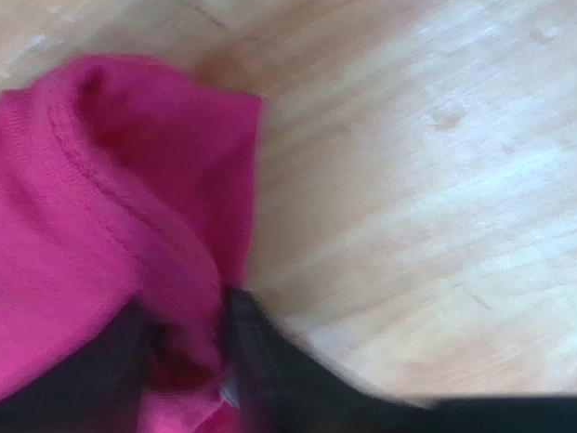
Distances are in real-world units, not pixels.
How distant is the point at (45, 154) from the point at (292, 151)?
approx. 0.055 m

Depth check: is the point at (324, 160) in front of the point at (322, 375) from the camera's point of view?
nope

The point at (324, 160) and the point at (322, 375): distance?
approx. 0.059 m

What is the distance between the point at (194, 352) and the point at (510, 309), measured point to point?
approx. 0.074 m

